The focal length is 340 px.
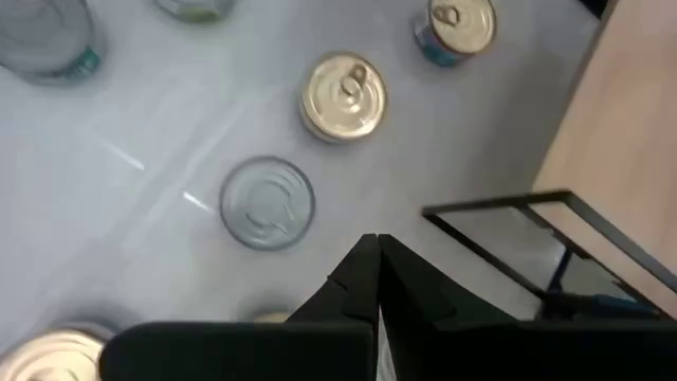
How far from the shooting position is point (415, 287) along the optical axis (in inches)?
2.74

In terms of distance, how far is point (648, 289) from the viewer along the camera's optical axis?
28.7 cm

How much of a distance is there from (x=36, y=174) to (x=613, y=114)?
49.7 centimetres

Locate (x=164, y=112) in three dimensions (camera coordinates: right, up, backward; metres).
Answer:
(-0.168, 0.077, -0.323)

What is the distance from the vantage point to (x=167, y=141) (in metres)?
0.323

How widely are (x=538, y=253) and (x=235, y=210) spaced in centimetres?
38.6

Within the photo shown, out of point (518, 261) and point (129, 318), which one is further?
point (518, 261)

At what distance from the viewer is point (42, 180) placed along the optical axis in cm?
29.1

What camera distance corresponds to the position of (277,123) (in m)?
0.355

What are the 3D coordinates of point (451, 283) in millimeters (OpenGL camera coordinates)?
(23, -19, -72)

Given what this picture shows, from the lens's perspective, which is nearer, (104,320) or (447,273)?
(104,320)

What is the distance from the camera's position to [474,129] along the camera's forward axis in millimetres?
427

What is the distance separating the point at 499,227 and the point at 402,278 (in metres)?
0.404

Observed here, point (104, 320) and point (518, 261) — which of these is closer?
point (104, 320)

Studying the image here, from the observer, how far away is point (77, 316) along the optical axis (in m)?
0.291

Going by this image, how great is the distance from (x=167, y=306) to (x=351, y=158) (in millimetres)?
231

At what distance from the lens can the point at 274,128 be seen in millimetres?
353
